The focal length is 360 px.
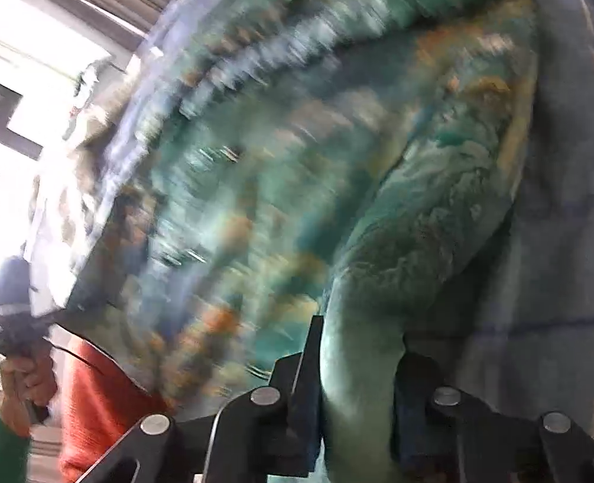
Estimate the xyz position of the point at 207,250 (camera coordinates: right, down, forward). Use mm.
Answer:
(-70, 7, 281)

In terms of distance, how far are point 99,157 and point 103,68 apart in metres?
1.611

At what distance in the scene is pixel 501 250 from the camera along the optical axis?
0.440 ft

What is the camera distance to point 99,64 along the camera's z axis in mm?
1929

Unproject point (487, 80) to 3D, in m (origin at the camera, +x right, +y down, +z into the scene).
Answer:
(0.081, -0.071, 0.131)

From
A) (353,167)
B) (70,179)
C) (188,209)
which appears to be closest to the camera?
(353,167)

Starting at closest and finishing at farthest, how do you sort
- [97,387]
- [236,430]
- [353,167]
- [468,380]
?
[236,430], [468,380], [353,167], [97,387]

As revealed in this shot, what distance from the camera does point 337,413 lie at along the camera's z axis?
7.8cm

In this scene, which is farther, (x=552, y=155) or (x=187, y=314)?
(x=187, y=314)

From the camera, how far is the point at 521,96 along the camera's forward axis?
0.128 meters

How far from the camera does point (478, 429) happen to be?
0.062 m

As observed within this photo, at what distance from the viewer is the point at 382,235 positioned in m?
0.106

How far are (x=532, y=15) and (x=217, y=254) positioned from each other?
0.267m

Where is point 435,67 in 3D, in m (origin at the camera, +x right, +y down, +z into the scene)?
(0.077, -0.101, 0.181)

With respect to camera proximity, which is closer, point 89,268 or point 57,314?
point 57,314

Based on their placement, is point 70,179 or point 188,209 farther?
point 70,179

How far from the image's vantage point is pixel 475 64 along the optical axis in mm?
141

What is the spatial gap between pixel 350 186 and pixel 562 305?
0.397ft

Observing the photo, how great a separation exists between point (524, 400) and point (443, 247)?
0.071 metres

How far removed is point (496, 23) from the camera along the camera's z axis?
0.161 m

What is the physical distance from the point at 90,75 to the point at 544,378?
2.642m

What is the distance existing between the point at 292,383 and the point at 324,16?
27.4cm

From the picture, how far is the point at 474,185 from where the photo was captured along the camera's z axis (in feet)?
0.365
